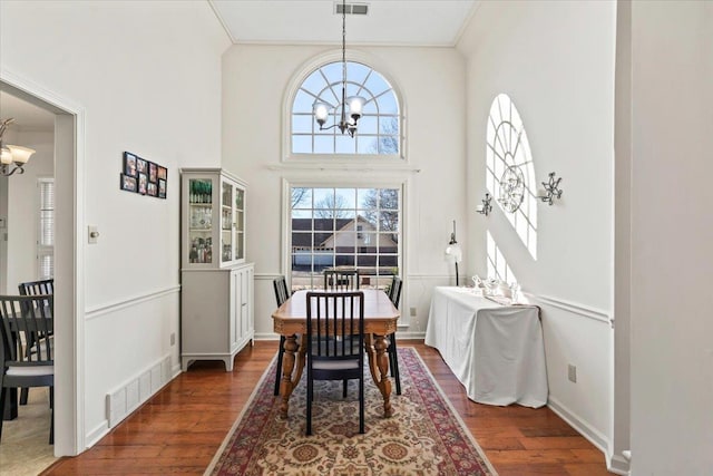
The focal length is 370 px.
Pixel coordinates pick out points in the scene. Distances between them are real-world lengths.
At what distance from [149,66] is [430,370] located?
3902 millimetres

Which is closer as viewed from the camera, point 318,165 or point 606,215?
point 606,215

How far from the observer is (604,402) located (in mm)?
2387

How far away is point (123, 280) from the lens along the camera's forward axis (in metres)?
2.86

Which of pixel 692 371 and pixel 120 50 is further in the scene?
pixel 120 50

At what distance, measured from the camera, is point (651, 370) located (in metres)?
0.49

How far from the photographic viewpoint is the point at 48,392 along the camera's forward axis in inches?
122

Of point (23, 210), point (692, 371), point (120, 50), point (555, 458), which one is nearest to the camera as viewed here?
point (692, 371)

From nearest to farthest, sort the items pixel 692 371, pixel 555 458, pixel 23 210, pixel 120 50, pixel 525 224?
pixel 692 371
pixel 555 458
pixel 120 50
pixel 525 224
pixel 23 210

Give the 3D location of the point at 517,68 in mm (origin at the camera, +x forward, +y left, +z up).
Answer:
(3525, -1554, 1634)

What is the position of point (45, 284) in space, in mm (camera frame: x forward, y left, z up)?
(3391, 2890, -434)

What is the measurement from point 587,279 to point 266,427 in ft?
8.21

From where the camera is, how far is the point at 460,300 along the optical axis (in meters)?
3.58

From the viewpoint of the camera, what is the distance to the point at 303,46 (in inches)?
194

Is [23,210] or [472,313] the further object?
[23,210]

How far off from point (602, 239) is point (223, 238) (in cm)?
347

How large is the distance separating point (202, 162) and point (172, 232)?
3.49 feet

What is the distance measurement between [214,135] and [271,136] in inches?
28.2

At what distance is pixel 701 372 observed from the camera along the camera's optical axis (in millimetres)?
423

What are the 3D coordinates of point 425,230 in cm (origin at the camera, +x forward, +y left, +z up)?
(494, -93, 11)

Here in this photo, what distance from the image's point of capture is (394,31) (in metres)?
4.64

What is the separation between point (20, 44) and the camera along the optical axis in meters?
1.96

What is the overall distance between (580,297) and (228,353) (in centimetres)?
326
